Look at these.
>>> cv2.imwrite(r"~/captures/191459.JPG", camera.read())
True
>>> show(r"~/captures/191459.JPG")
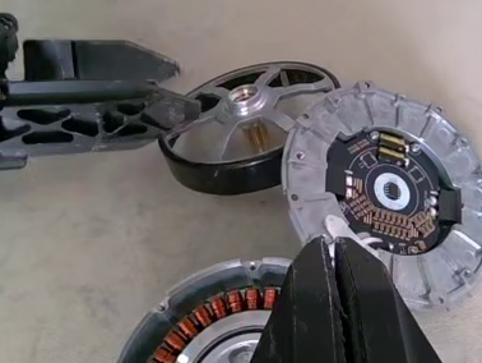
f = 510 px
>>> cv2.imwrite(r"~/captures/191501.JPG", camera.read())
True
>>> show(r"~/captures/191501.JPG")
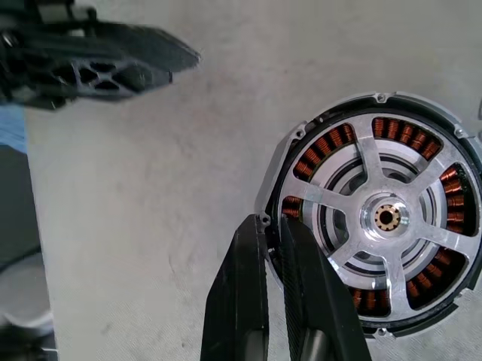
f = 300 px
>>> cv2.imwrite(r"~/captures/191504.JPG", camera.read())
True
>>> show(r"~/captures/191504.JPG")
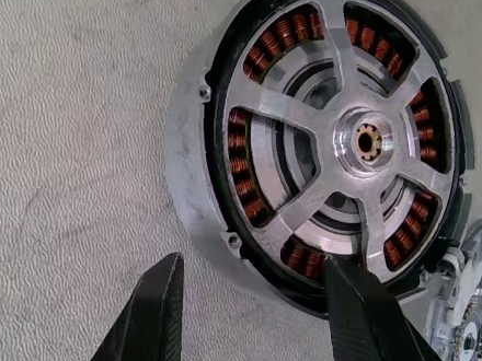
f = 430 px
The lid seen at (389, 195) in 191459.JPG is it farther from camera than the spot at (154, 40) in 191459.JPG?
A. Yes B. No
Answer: B. No
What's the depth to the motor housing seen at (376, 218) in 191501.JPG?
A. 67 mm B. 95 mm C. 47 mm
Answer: B. 95 mm
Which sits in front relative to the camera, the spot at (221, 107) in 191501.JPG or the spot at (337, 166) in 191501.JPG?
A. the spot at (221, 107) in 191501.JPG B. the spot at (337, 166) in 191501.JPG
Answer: B. the spot at (337, 166) in 191501.JPG
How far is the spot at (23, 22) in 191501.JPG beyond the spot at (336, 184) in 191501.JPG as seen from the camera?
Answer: 20 mm
